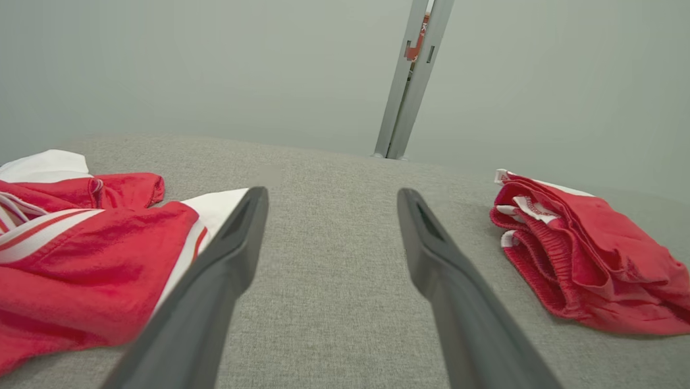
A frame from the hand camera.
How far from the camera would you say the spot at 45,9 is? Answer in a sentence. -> Along the camera's viewing axis, the spot at 45,9 is 55.8 centimeters out.
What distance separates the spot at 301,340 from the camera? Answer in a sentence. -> The camera depth at the spot at 301,340 is 21.0 centimeters.
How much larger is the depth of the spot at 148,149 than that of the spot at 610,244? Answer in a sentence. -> The depth of the spot at 148,149 minus the depth of the spot at 610,244 comes out to 12.6 centimeters.
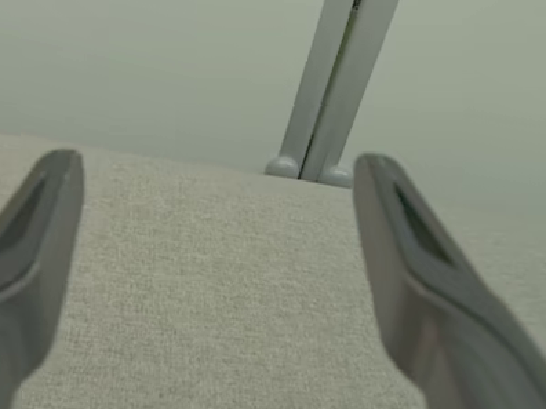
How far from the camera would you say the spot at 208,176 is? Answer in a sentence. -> Along the camera's viewing axis, the spot at 208,176 is 47.4 centimeters out.
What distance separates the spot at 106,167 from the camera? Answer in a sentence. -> The camera depth at the spot at 106,167 is 44.6 centimeters.
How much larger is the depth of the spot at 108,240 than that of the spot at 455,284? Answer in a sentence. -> The depth of the spot at 108,240 minus the depth of the spot at 455,284 comes out to 28.2 centimeters.
